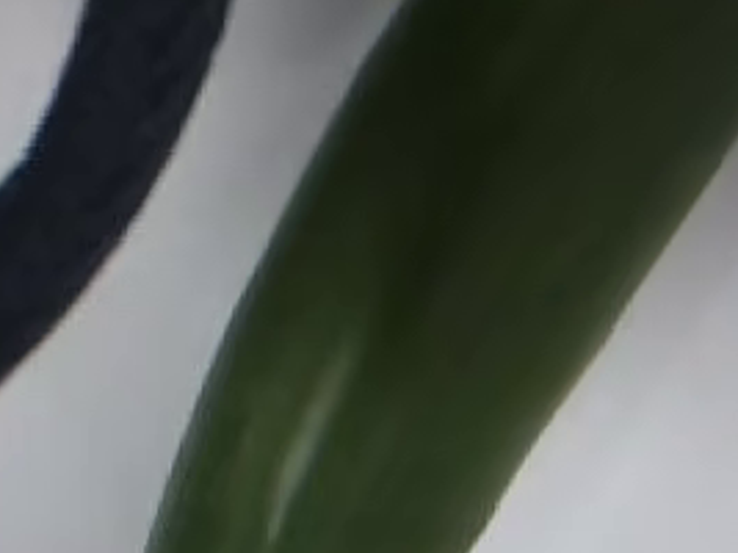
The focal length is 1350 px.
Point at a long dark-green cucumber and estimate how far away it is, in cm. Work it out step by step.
Position in the image: (534, 244)
Edge pixels: (335, 118), (624, 309)
Apparent size = sqrt((624 - 335)^2 + (309 - 118)^2) = 346 px
Physical size: about 4.1 cm
Depth = focal length * physical size / apparent size = 1350 * 4.1 / 346 = 16.0 cm
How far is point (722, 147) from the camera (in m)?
0.16
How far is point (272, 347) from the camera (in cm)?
16.5
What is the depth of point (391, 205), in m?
0.16
